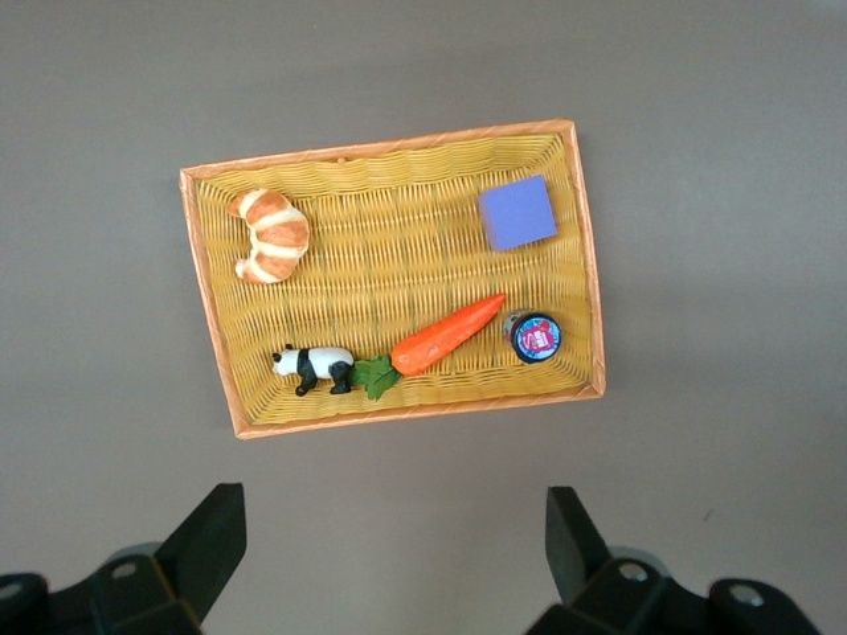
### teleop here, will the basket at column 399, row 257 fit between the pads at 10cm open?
No

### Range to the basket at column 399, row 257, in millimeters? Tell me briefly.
The depth of the basket at column 399, row 257 is 575mm.

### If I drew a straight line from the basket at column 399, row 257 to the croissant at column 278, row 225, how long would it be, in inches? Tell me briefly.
Straight-line distance, the basket at column 399, row 257 to the croissant at column 278, row 225: 5.3in.

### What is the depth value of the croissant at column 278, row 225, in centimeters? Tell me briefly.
Relative to the camera, the croissant at column 278, row 225 sits at a depth of 52.2cm.

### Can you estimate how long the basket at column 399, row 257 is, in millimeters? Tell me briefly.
Measured along its longest side, the basket at column 399, row 257 is about 398mm.

